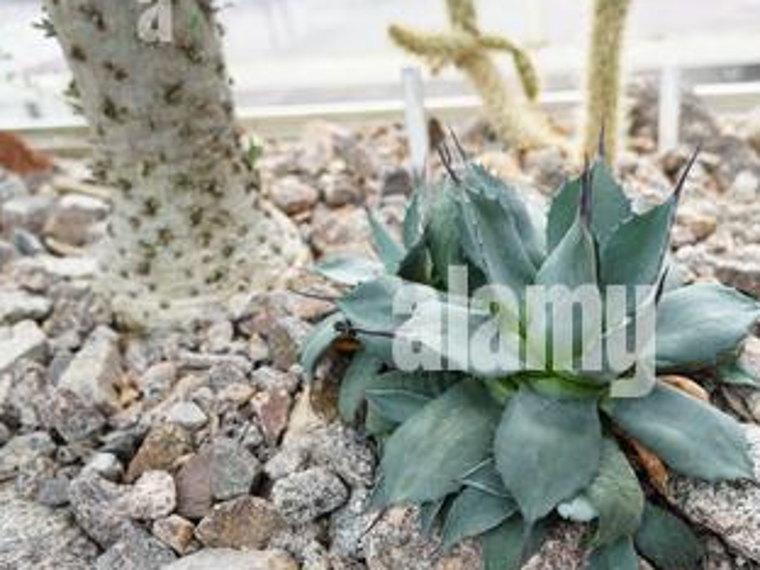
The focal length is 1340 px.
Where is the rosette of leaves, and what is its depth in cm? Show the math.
Position in the image: (551, 410)
Endpoints: (381, 225), (697, 561)
Size in pixels = sqrt((697 - 381)^2 + (561 - 225)^2) = 461 px
True size: about 29.4 cm
Depth = focal length * true size / size in pixels = 1340 * 29.4 / 461 = 85.5 cm
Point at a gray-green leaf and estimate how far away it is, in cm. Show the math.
Position in the image: (685, 434)
Endpoints: (612, 400), (751, 466)
Size in pixels = sqrt((751 - 612)^2 + (466 - 400)^2) = 154 px
True size: about 9.7 cm
Depth = focal length * true size / size in pixels = 1340 * 9.7 / 154 = 84.4 cm
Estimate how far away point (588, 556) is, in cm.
84.8
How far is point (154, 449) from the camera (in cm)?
98.6
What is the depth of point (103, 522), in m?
0.948
